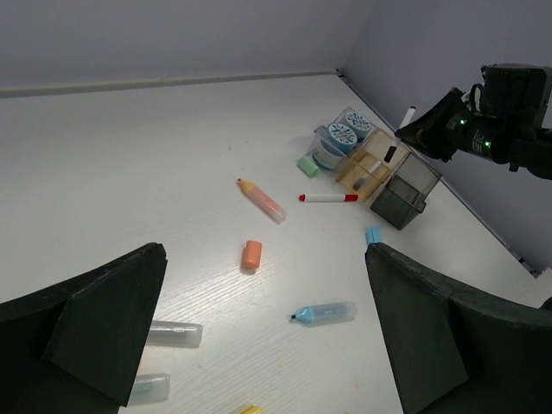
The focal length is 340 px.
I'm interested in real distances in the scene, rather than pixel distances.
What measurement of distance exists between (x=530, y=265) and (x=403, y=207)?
37.3 cm

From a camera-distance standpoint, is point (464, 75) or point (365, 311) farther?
point (464, 75)

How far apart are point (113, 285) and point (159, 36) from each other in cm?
64.9

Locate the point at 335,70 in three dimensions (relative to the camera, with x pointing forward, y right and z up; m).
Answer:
(0.991, 0.175, 0.398)

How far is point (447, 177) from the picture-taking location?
2.741 feet

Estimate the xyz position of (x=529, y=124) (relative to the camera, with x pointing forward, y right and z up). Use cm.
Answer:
(41.1, 31.1, 10.0)

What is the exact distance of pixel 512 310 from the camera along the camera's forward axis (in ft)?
0.234

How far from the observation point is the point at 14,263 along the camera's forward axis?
1.269 feet

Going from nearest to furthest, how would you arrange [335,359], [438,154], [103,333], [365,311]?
[103,333]
[335,359]
[365,311]
[438,154]

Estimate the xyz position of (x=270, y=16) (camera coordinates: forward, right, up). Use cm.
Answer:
(73.1, -1.1, 40.7)

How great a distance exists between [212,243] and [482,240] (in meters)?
0.567

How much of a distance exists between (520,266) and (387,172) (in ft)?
1.117

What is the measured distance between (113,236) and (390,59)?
787mm

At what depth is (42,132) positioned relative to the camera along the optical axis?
51.0 cm

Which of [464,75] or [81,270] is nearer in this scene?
[81,270]

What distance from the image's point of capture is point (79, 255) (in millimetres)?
417

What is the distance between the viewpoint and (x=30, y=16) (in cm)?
50.5

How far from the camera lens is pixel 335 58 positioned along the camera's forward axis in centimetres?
95.4

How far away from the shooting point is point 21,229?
1.353ft

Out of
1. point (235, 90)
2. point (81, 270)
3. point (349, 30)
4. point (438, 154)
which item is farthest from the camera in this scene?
point (349, 30)

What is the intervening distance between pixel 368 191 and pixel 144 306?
56.9 centimetres

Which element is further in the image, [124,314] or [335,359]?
[335,359]

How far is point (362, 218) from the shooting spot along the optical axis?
0.625 m
